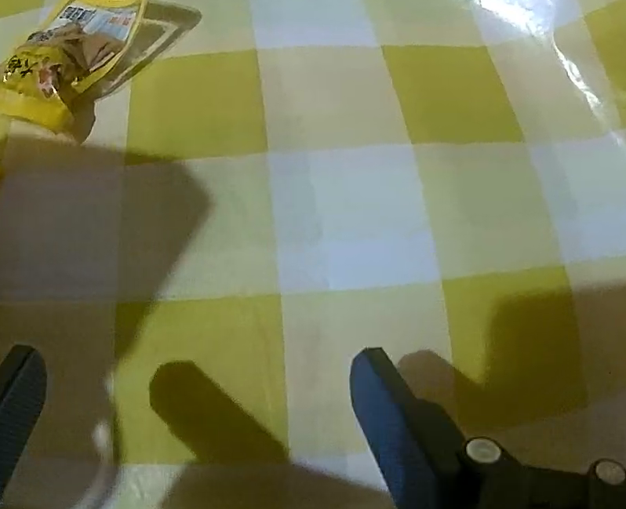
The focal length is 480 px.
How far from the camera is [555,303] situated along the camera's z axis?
0.547ft

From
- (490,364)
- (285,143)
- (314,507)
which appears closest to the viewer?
(314,507)

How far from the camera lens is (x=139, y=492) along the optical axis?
132mm

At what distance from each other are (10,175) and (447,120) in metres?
0.183

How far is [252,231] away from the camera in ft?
0.549

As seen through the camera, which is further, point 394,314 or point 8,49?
point 8,49

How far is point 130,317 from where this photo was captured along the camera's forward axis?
153 mm

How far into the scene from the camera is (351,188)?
0.176 m

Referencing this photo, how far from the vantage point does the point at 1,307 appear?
14.8 cm

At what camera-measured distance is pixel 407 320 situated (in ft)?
0.526

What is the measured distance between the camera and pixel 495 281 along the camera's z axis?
0.168m

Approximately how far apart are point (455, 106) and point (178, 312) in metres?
0.140

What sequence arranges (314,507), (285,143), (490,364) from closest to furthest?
(314,507) → (490,364) → (285,143)

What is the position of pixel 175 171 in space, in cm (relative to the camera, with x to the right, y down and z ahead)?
(-5.1, -3.1, 17.4)

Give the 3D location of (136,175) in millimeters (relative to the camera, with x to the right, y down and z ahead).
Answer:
(-66, -30, 172)

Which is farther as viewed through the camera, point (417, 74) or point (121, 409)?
point (417, 74)

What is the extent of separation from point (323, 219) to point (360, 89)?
0.204ft

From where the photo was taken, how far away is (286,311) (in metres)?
0.158

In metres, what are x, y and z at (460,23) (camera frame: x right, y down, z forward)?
(0.078, -0.110, 0.213)

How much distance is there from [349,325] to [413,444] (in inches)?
2.98

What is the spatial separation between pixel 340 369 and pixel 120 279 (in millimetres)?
80

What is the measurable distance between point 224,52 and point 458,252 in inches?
5.07

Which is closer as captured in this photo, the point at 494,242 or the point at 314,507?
the point at 314,507
